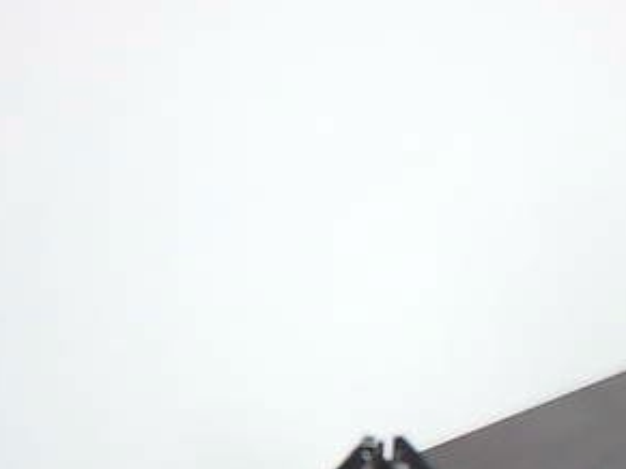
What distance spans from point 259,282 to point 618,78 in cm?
37.0

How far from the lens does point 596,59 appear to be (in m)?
0.863

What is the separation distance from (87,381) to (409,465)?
2.531 ft

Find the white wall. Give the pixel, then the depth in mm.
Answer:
(498, 78), 856 mm

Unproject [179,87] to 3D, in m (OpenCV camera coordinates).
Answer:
(-0.109, -0.121, 0.823)

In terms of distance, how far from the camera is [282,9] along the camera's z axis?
0.824 m

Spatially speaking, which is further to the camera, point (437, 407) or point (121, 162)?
point (437, 407)

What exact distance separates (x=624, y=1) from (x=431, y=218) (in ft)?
0.843

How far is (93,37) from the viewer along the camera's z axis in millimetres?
808

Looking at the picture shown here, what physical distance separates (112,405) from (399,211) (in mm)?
303

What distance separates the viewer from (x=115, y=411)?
2.837ft

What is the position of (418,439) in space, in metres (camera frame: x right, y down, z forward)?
(0.099, 0.194, 0.907)

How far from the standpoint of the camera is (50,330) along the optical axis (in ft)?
2.766

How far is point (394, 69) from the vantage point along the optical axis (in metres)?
0.844

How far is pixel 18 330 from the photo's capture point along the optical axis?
839mm

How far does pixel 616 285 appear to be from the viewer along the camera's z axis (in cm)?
90.2

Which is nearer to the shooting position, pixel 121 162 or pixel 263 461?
pixel 121 162
